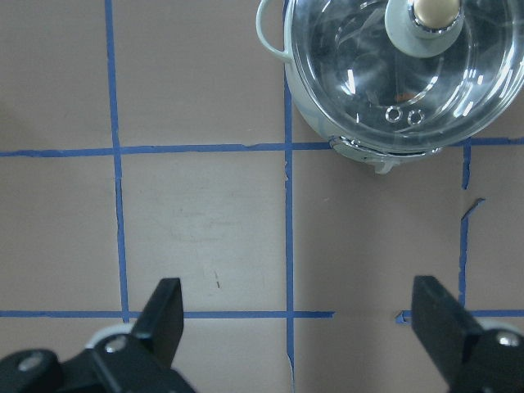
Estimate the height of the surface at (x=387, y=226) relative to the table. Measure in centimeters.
0.0 centimetres
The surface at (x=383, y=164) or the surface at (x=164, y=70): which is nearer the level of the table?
The surface at (x=164, y=70)
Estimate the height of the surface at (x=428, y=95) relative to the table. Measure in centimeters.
5.6 centimetres
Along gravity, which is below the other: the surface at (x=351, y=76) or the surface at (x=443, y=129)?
The surface at (x=351, y=76)
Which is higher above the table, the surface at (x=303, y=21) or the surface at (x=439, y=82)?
The surface at (x=303, y=21)
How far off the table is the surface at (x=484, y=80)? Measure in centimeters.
10.7 centimetres
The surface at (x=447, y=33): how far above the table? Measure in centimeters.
18.5 centimetres
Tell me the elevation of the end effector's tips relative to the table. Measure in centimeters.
37.3 centimetres
